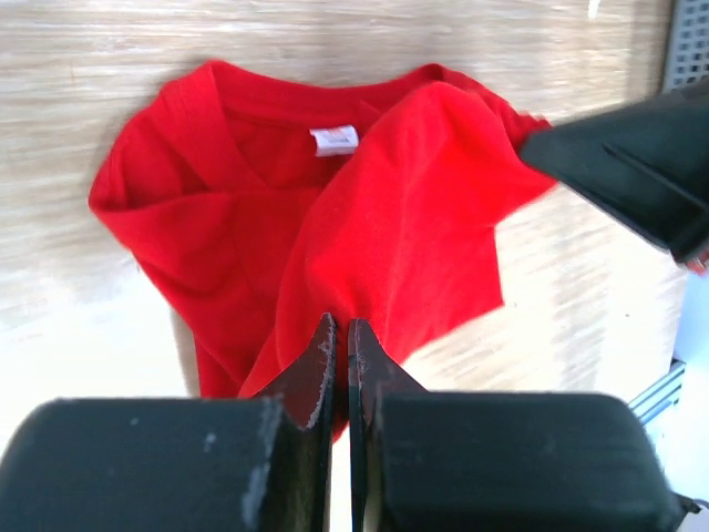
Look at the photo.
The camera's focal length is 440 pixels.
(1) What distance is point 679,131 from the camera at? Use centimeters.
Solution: 17.7
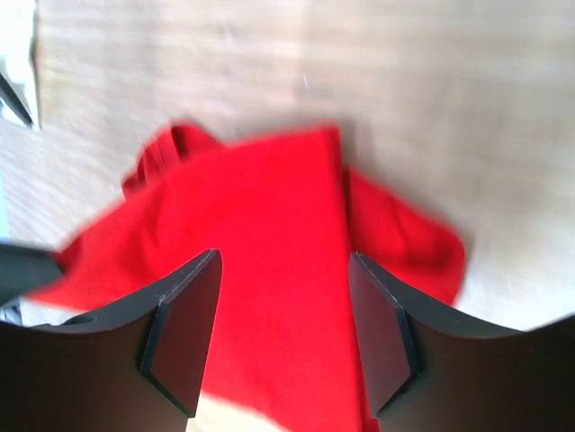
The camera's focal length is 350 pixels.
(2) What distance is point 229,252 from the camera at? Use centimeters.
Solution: 24.1
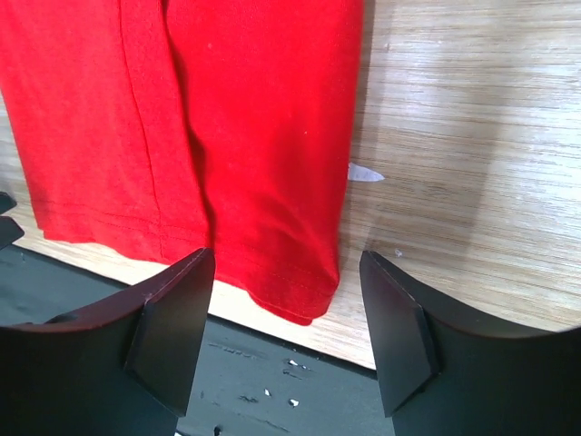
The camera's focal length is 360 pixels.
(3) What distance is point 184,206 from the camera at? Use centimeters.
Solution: 17.5
